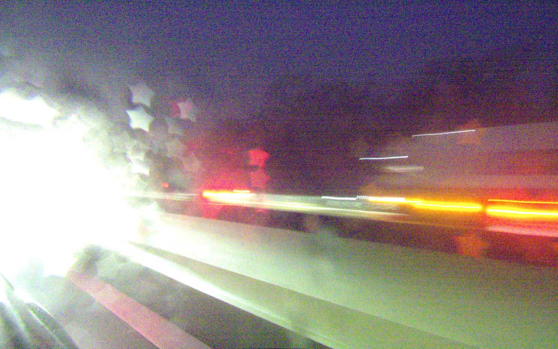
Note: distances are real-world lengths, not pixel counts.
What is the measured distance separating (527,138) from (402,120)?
52.9m

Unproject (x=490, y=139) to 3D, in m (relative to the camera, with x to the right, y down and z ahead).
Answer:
(8.91, -1.35, 11.98)

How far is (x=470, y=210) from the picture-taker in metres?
12.3

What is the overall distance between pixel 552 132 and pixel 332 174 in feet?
114

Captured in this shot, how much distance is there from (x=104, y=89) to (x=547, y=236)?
448cm

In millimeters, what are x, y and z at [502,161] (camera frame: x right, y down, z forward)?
(9170, -479, 11695)

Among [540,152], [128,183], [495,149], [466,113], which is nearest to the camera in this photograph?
[540,152]

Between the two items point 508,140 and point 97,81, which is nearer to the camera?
point 97,81

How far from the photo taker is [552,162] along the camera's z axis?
35.2 feet

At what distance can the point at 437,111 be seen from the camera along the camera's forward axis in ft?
105

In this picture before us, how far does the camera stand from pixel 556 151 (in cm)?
1067

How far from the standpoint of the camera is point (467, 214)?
12.4m

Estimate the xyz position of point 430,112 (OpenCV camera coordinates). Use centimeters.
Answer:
(1743, -667, 3241)

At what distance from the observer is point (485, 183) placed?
40.1 feet

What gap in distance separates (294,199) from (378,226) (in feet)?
82.1

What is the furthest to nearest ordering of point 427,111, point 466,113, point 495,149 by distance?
point 427,111, point 466,113, point 495,149

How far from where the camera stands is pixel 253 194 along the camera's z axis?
16737 millimetres

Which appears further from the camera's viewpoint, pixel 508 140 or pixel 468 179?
pixel 468 179

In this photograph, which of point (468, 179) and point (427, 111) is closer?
point (468, 179)

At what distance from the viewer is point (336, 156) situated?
159 ft

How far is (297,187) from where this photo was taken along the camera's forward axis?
4154cm

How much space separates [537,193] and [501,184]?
1096 millimetres

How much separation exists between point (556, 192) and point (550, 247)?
1031 cm
